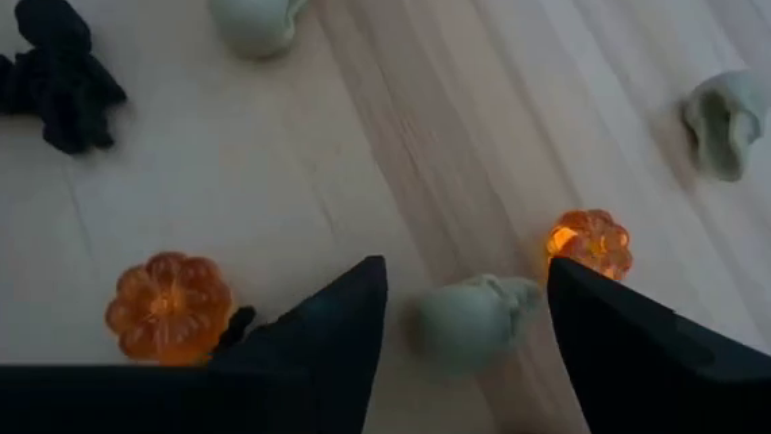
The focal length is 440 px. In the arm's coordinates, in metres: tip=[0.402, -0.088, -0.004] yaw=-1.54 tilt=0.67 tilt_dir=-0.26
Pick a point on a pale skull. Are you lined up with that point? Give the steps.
Pale skull: pixel (475, 319)
Going straight down, the gripper lands at: (466, 276)
Gap right in the image ≈ -0.002 m
Gap up in the image ≈ -0.011 m
Image right, in the arm's axes = (cos(yaw), sin(yaw)) = (cos(-1.54), sin(-1.54)) = (0.031, -1.000)
Image up, in the arm's axes = (-sin(yaw), cos(yaw)) = (1.000, 0.031)
Move = gap right × image right + gap up × image up = -0.002 × (0.031, -1.000) + (-0.011) × (1.000, 0.031) = (-0.011, 0.002) m
Goal = tip + move = (0.402, -0.088) + (-0.011, 0.002) = (0.391, -0.086) m
Length of the move = √((-0.011)² + 0.002²) = 0.011 m
Lined up (within 0.02 m)? 0.011 < 0.02, so yes
